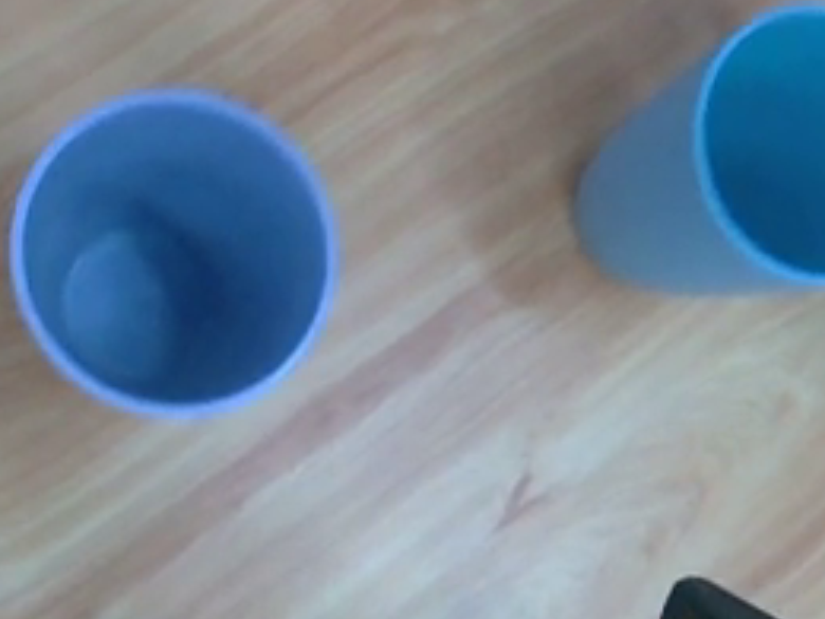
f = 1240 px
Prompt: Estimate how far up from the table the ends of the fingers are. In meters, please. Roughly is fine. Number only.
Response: 0.26

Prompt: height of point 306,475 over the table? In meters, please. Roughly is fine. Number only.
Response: 0.00

